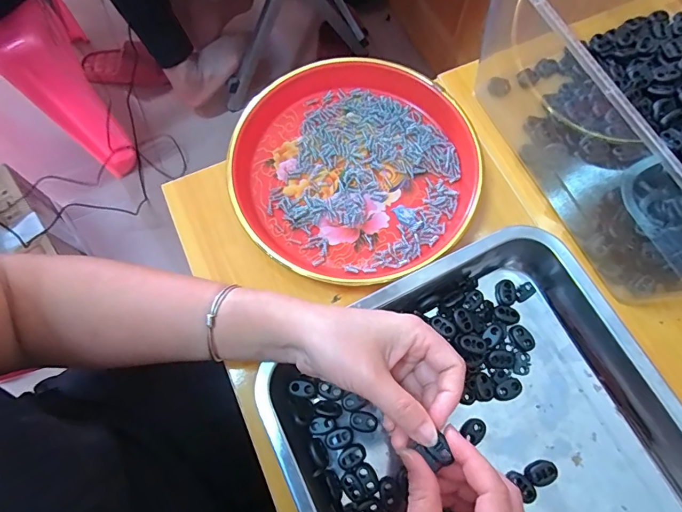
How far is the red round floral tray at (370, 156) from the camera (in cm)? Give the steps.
Edge pixels: (227, 172), (483, 172)
Actual span ≈ 23.1 cm
Apparent span = 483 - 227 = 256 px
Focal length ≈ 430 px
Depth = focal length · actual span / apparent span = 430 · 23.1 / 256 = 38.8 cm
